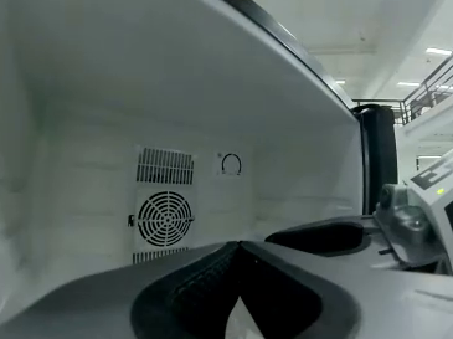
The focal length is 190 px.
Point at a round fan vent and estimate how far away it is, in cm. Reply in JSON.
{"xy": [164, 215], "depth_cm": 24.8}
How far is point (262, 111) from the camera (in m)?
0.219
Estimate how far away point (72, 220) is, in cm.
17.6
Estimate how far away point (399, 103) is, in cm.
484.8
